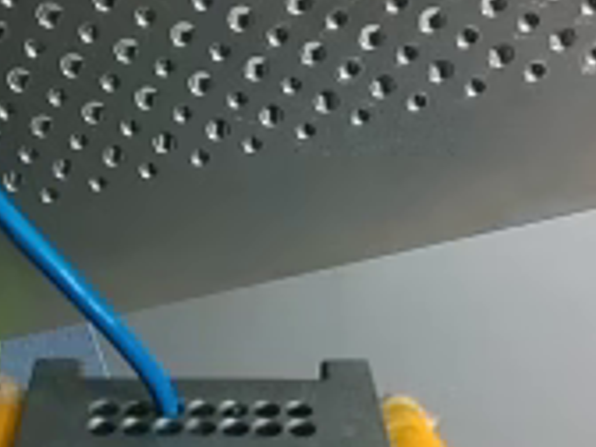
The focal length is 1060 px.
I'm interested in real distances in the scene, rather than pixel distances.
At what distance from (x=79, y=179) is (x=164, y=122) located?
0.136 ft

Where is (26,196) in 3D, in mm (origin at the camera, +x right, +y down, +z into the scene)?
(-103, -10, 399)

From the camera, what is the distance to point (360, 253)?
1.400ft

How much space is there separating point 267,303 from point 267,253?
0.287 feet

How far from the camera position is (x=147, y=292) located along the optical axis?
0.43 meters

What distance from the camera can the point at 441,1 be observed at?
1.182 feet

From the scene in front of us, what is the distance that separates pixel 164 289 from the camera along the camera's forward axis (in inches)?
17.06

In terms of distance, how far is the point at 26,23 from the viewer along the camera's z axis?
0.35 m

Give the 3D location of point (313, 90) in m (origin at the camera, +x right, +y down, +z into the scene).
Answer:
(0.005, -0.046, 0.378)

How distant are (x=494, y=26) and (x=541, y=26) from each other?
15 mm

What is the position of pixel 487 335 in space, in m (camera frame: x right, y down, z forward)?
(0.087, 0.052, 0.504)

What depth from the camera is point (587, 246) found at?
1.525ft

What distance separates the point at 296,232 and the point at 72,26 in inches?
4.72

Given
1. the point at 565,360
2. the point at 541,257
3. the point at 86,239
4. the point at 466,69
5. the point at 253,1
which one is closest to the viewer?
the point at 253,1

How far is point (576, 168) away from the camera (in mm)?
408

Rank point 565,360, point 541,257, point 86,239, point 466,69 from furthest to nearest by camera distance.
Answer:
point 565,360 → point 541,257 → point 86,239 → point 466,69

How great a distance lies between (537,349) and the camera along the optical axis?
19.97 inches

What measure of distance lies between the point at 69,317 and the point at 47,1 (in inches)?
5.74

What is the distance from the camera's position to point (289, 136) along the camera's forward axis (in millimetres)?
389

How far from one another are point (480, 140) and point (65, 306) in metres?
0.18

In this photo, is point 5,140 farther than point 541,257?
No

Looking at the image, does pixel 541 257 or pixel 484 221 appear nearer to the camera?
pixel 484 221
